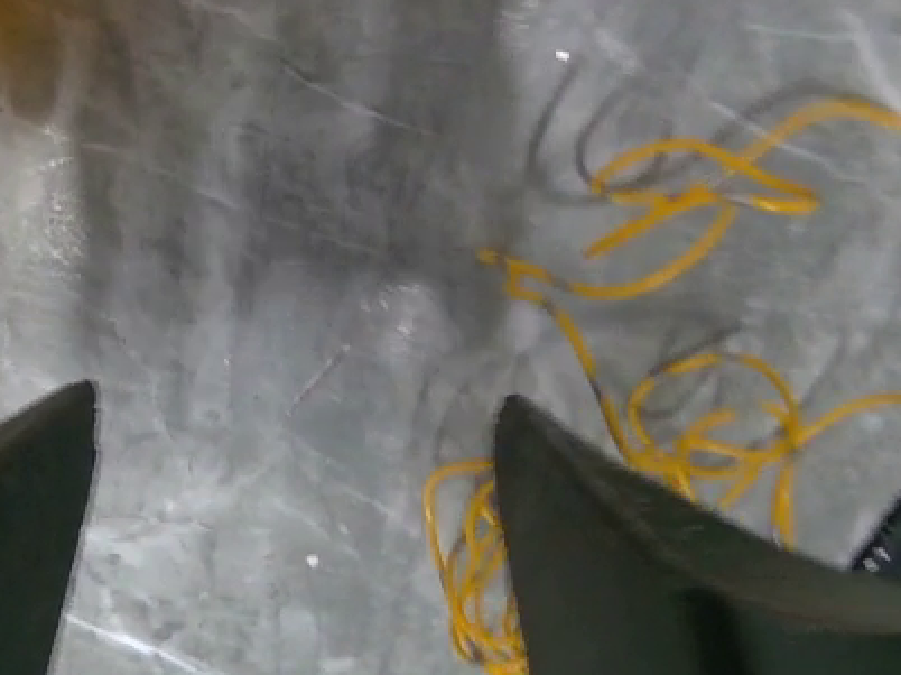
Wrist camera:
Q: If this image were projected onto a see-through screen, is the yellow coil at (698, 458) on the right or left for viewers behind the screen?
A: left
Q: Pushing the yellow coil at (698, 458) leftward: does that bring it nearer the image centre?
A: yes
